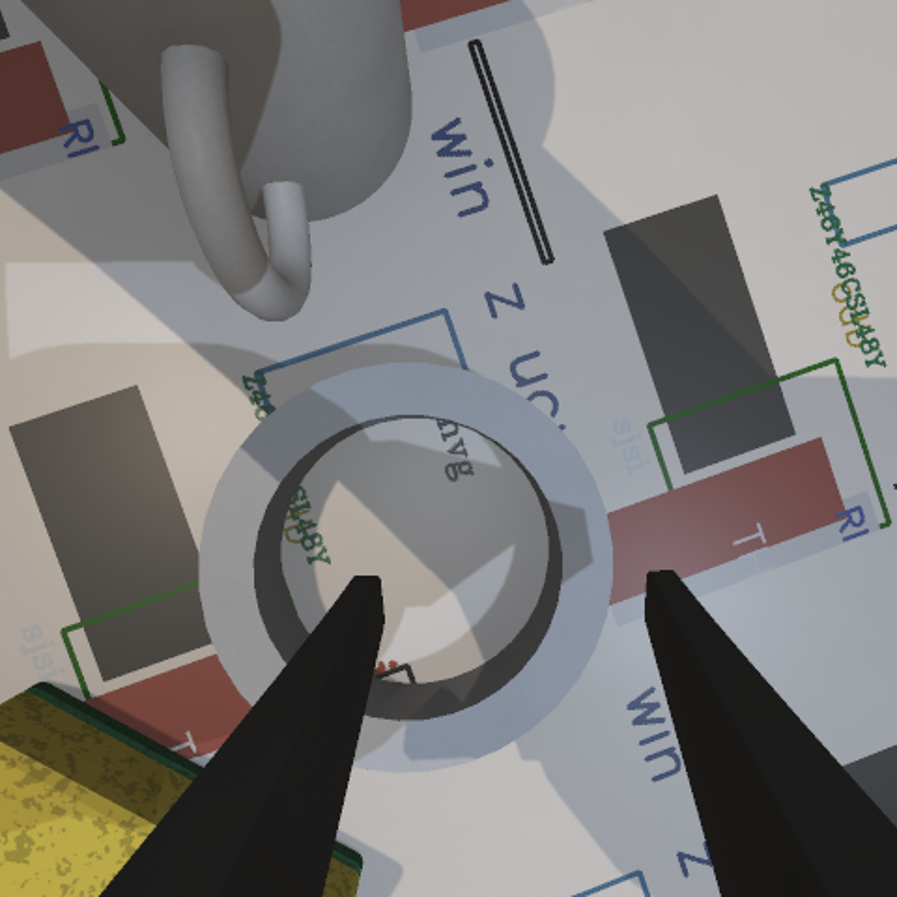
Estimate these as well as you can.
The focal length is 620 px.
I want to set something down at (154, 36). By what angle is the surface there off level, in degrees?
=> 90°.
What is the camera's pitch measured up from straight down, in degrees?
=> 1°.
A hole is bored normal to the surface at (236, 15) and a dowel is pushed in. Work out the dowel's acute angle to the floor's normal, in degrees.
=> 90°.
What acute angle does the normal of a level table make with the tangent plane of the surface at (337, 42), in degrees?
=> 0°.
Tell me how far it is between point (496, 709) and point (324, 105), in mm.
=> 142 mm.
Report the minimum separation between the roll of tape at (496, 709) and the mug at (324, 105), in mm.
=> 17 mm.
